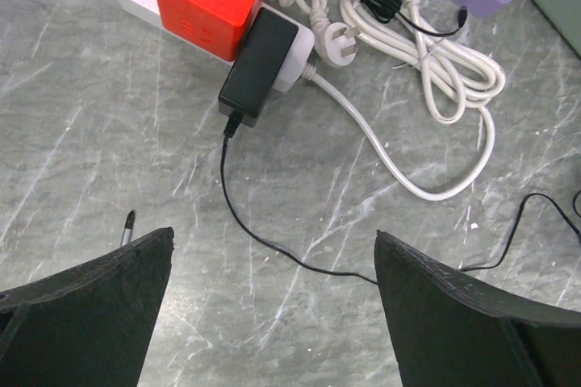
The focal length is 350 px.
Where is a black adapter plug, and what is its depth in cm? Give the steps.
Pixel: (252, 76)
Endpoints: (233, 66), (273, 84)
Span in the image = √((273 − 233)² + (84 − 66)²) = 44 px
Actual span ≈ 2.9 cm
Distance from the camera = focal length × actual span / span in the image = 350 × 2.9 / 44 = 23.1 cm
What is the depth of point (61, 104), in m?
0.281
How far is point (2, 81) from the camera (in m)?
0.272
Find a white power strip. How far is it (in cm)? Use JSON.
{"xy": [295, 68], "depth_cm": 28.4}
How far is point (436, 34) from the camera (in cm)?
29.7
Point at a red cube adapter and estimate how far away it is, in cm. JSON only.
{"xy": [210, 22], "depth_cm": 22.0}
